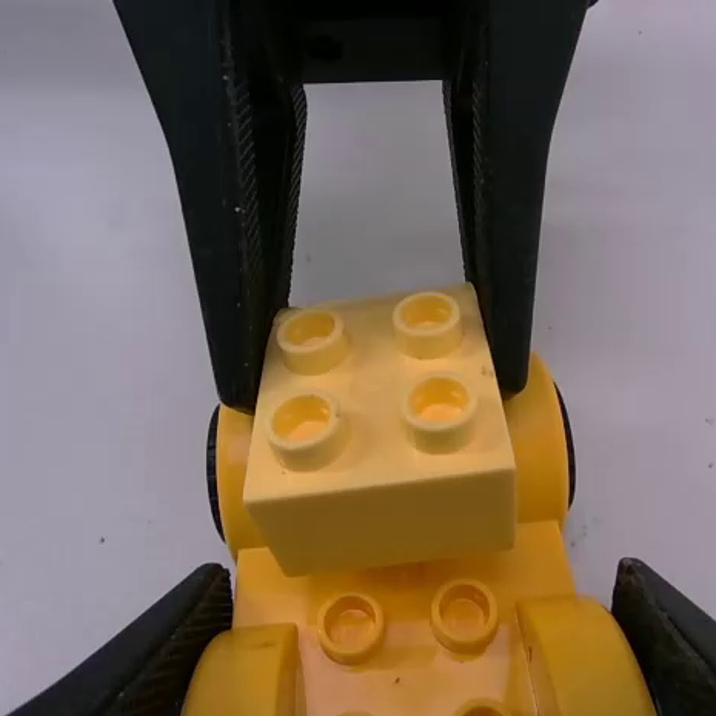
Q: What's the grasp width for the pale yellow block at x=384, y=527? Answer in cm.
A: 3.3cm
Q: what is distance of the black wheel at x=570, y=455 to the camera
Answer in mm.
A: 105mm
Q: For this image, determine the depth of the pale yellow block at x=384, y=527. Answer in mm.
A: 79mm
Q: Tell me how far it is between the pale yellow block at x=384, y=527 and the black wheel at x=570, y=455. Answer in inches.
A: 1.6in
